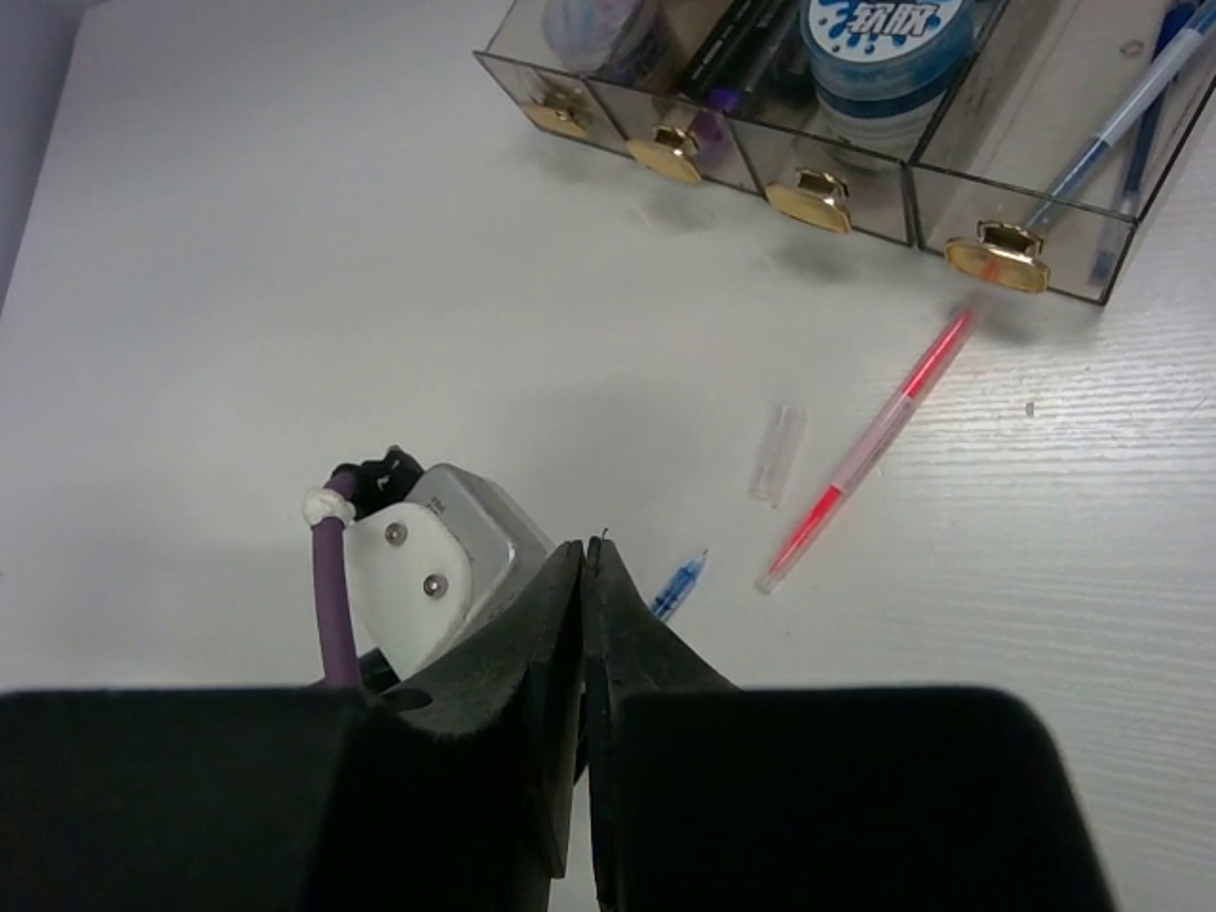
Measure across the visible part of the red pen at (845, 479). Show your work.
Real size ≈ 14.8 cm
Edge pixels: (762, 590), (974, 311)
Size in pixels = √((974 - 762)² + (590 - 311)²) = 350 px
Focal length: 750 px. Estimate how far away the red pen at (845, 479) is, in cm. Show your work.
Distance from the camera = focal length · real size / size in pixels = 750 · 14.8 / 350 = 31.7 cm
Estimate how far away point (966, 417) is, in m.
0.31
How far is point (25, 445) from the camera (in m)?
0.60
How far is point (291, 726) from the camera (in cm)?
3.3
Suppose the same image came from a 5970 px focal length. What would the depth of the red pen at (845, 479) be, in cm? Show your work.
Distance from the camera = focal length · real size / size in pixels = 5970 · 14.8 / 350 = 252.4 cm
